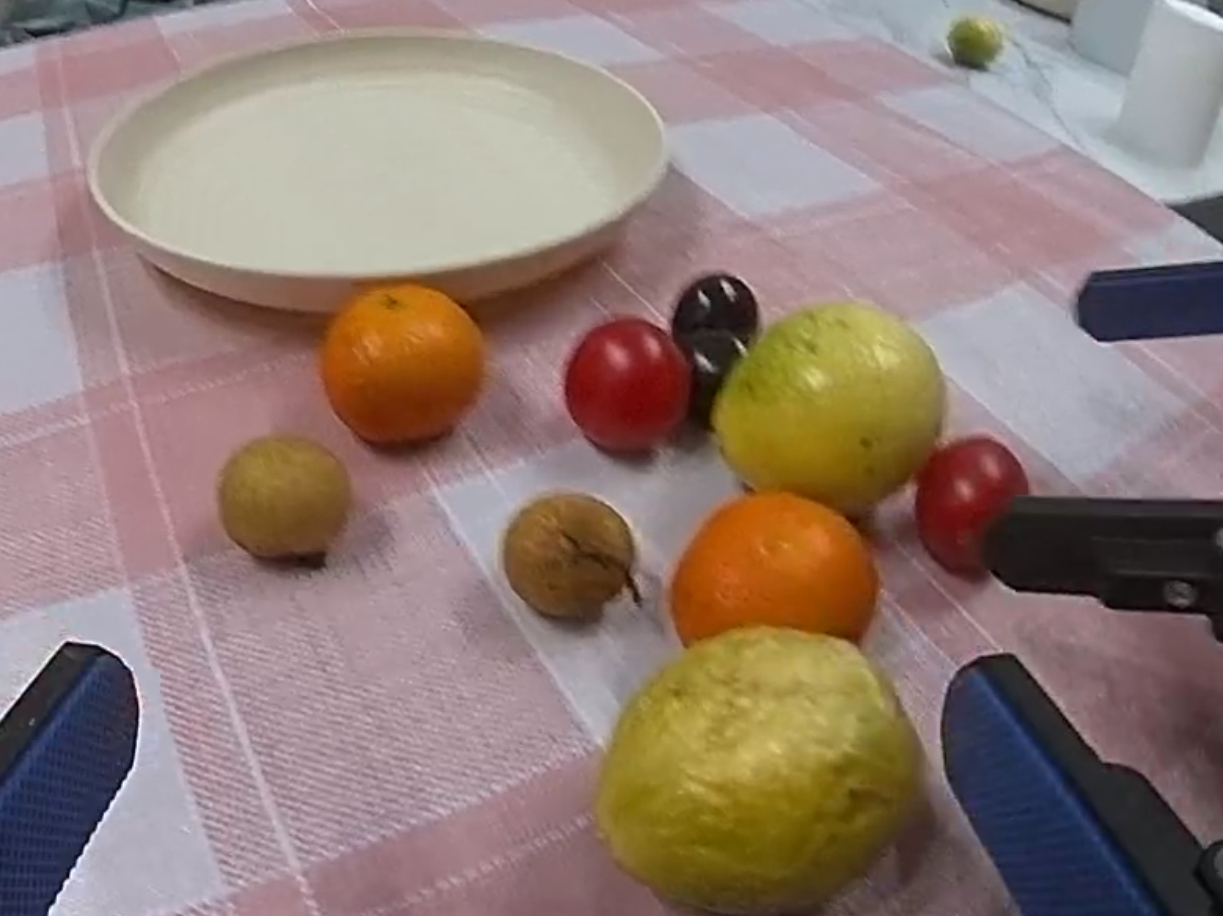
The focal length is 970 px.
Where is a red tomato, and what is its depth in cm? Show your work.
Position in the image: (628, 377)
Edge pixels: (628, 319), (628, 451)
Size in the image = 451 - 319 = 132 px
Real size ~ 3.0 cm
Depth = focal length * real size / size in the image = 970 * 3.0 / 132 = 22.0 cm
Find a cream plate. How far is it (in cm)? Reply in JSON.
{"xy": [470, 165], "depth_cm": 33.6}
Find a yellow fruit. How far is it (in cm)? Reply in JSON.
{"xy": [760, 775], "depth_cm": 12.4}
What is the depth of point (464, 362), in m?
0.217
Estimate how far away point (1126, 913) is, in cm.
6.1
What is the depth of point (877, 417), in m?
0.194
